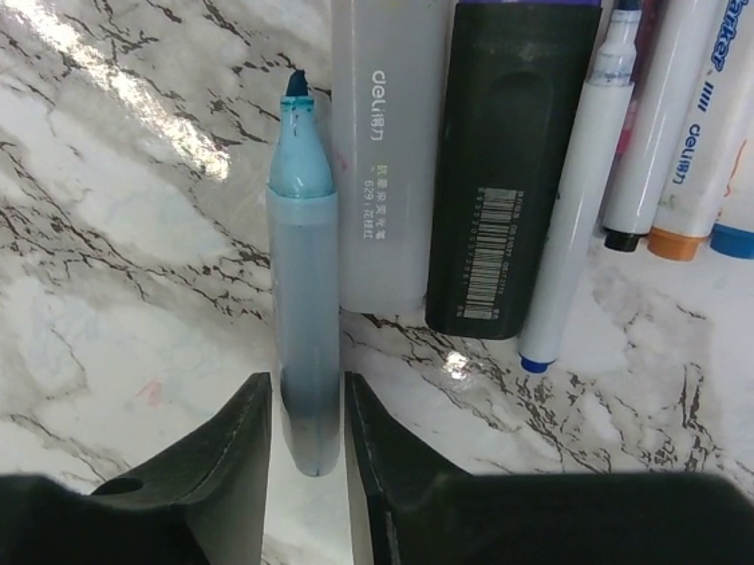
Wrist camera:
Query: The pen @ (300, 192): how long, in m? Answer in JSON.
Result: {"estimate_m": 0.103}
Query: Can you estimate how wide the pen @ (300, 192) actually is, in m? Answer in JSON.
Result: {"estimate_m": 0.016}
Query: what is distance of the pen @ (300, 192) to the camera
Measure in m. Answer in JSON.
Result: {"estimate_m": 0.113}
